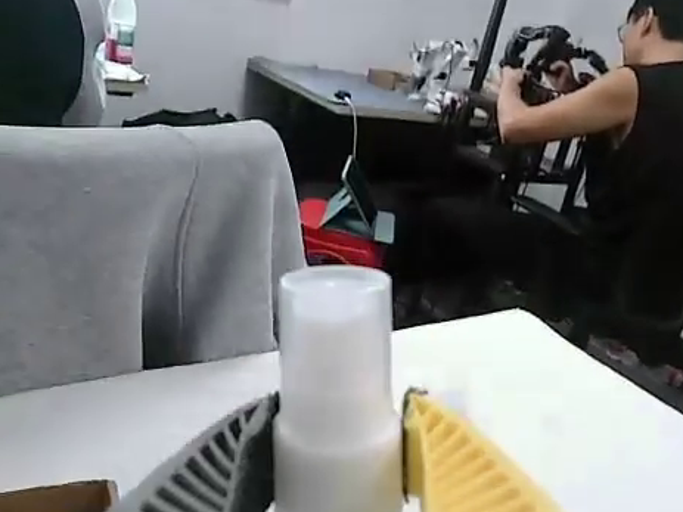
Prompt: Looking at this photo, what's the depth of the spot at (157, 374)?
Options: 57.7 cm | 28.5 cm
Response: 57.7 cm

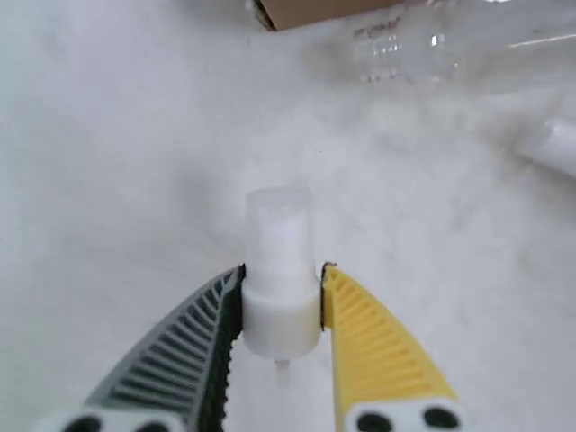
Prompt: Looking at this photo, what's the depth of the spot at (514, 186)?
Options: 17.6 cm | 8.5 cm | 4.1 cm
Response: 17.6 cm

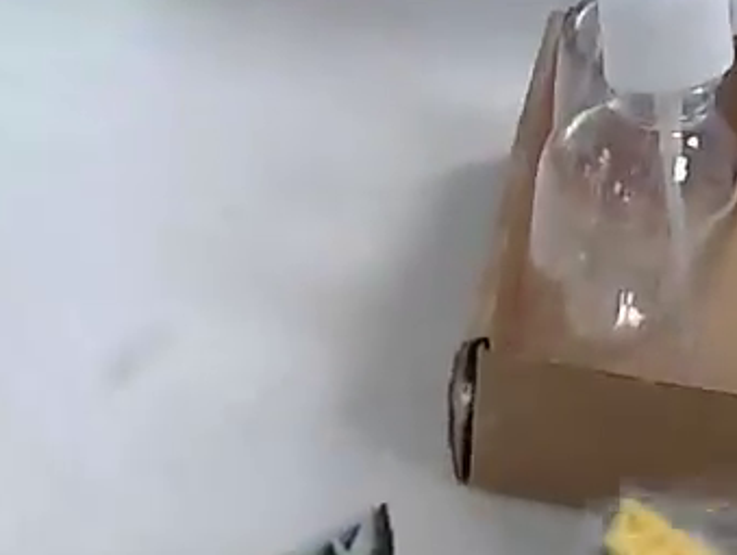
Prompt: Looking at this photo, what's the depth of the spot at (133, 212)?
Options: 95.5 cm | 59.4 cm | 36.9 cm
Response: 36.9 cm

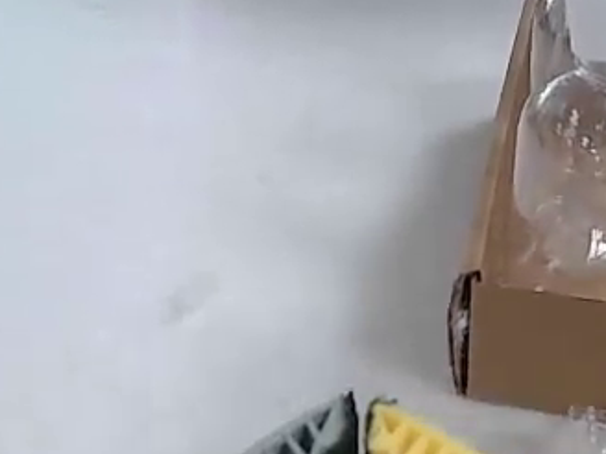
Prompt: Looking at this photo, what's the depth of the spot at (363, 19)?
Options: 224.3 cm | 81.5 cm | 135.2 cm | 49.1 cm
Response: 49.1 cm

